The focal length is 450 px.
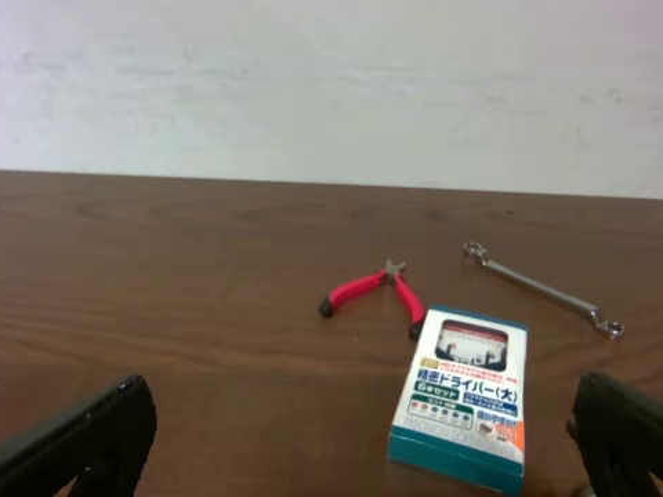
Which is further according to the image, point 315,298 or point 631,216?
point 631,216

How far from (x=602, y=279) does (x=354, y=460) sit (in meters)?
0.319

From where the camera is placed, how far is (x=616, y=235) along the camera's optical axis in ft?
1.669

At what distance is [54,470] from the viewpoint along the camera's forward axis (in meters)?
0.069

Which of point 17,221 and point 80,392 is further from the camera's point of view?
point 17,221

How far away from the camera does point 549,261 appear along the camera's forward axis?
0.457 m

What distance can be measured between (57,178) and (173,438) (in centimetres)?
48.4

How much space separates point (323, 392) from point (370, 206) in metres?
0.300

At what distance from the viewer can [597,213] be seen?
1.819ft

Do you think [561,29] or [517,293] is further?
[561,29]

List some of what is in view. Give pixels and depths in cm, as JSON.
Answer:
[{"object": "pliers", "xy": [357, 289], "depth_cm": 40.4}, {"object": "box", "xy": [466, 398], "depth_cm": 27.8}, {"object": "white wall", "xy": [359, 83], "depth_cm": 54.4}]

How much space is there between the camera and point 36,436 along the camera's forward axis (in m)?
0.067

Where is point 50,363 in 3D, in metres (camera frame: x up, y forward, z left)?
(-0.084, 0.334, 0.203)

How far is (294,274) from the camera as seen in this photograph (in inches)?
17.06

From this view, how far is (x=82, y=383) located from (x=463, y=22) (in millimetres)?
511

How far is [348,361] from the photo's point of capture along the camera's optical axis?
0.337m

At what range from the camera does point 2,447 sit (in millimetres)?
65

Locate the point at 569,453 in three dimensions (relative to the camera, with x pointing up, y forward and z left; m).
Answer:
(-0.127, 0.269, -0.148)
